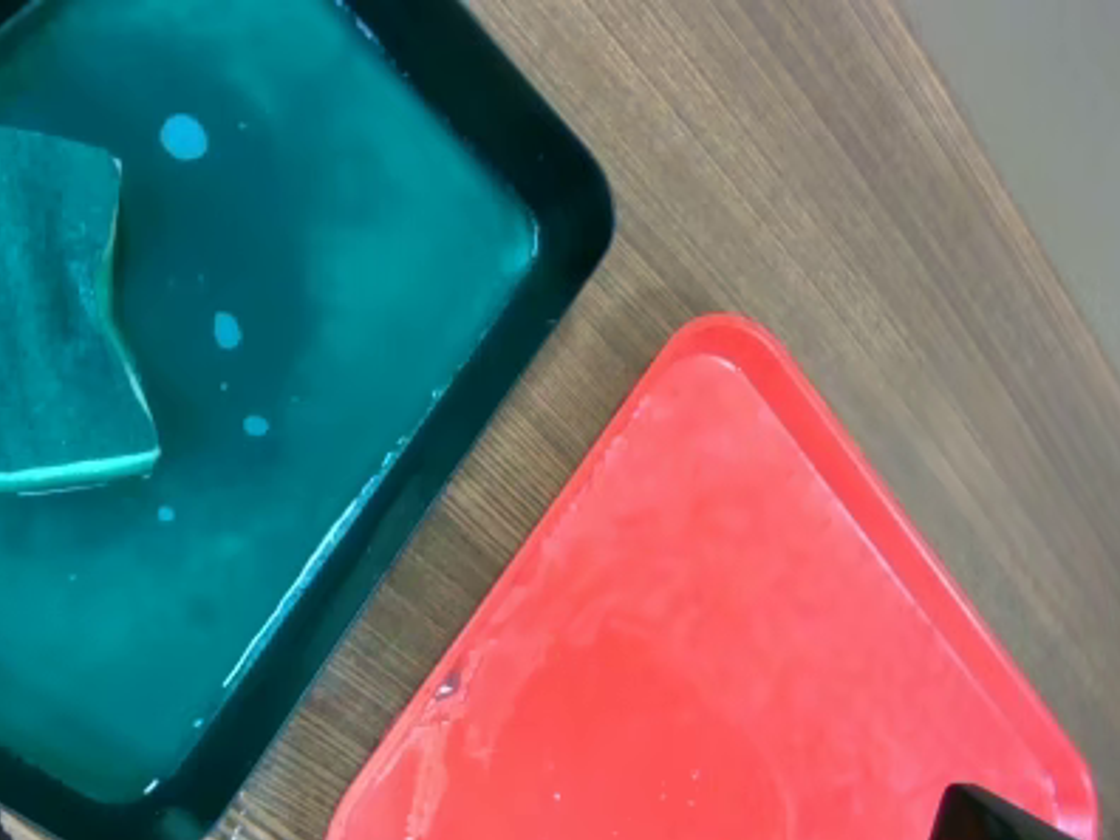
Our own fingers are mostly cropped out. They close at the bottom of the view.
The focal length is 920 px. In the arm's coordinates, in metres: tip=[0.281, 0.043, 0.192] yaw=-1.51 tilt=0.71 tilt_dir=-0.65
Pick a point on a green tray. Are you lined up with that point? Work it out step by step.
Green tray: at (77, 637)
Going straight down, the gripper lands at: (128, 657)
Gap right in the picture ≈ -0.014 m
Gap up in the picture ≈ 0.006 m
Picture right, in the arm's axes = (cos(yaw), sin(yaw)) = (cos(-1.51), sin(-1.51)) = (0.061, -0.998)
Picture up, in the arm's axes = (-sin(yaw), cos(yaw)) = (0.998, 0.061)
Move = gap right × picture right + gap up × picture up = -0.014 × (0.061, -0.998) + 0.006 × (0.998, 0.061) = (0.005, 0.014) m
Target = tip + move = (0.281, 0.043) + (0.005, 0.014) = (0.286, 0.057) m
Distance to move = √(0.005² + 0.014²) = 0.015 m
Lined up (within 0.02 m)? 0.015 < 0.02, so yes
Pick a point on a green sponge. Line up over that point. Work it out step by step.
Green sponge: at (12, 188)
Going straight down, the gripper lands at: (128, 657)
Gap right in the picture ≈ -0.037 m
Gap up in the picture ≈ 0.126 m
Picture right, in the arm's axes = (cos(yaw), sin(yaw)) = (cos(-1.51), sin(-1.51)) = (0.061, -0.998)
Picture up, in the arm's axes = (-sin(yaw), cos(yaw)) = (0.998, 0.061)
Move = gap right × picture right + gap up × picture up = -0.037 × (0.061, -0.998) + 0.126 × (0.998, 0.061) = (0.123, 0.045) m
Target = tip + move = (0.281, 0.043) + (0.123, 0.045) = (0.404, 0.088) m
Distance to move = √(0.123² + 0.045²) = 0.131 m
Lined up before moving (within 0.02 m)? 0.131 ≥ 0.02, so no
